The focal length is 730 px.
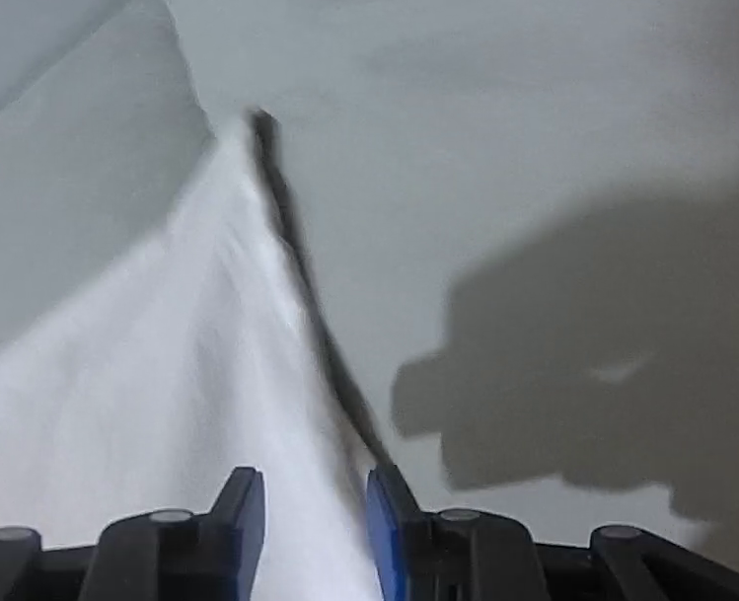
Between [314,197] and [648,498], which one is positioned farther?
[314,197]

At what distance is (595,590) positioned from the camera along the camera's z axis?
88 mm

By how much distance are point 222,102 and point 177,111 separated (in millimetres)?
64

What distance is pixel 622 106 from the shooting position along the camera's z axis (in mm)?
182

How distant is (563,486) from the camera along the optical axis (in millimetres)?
167

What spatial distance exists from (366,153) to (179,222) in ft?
0.362

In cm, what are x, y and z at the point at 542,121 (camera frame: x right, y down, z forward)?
(4.9, -5.0, 19.6)

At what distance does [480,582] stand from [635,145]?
0.438 ft

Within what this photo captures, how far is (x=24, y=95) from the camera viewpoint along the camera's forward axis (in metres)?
0.491

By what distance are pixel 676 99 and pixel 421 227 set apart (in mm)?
83

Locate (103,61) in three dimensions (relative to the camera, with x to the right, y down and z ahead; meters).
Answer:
(-0.178, -0.162, 0.452)

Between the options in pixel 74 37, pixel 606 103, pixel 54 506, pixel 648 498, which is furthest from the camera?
pixel 74 37

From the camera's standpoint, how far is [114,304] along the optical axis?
1.074 ft

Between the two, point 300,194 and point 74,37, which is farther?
point 74,37

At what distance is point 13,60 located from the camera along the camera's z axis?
0.502m

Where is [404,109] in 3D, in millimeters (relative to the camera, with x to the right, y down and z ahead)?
(12, -62, 231)

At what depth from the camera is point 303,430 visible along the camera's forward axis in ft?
0.727

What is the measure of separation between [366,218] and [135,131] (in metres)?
0.221

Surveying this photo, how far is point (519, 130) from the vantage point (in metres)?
0.200

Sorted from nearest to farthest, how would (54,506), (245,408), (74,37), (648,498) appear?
(648,498) → (245,408) → (54,506) → (74,37)

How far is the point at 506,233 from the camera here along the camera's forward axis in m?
0.196

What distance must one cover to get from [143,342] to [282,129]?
4.20 inches

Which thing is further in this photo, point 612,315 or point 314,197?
point 314,197
